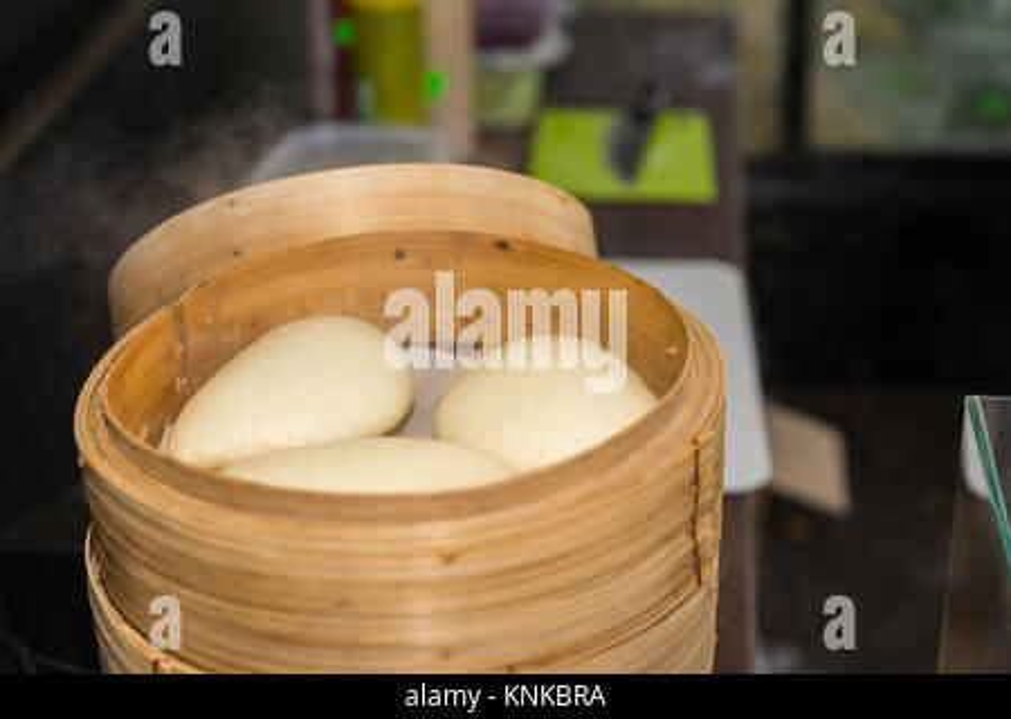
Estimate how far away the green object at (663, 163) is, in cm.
226.8
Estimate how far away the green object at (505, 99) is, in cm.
246.7
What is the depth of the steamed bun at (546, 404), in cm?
68.0
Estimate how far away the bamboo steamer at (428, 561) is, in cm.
54.8
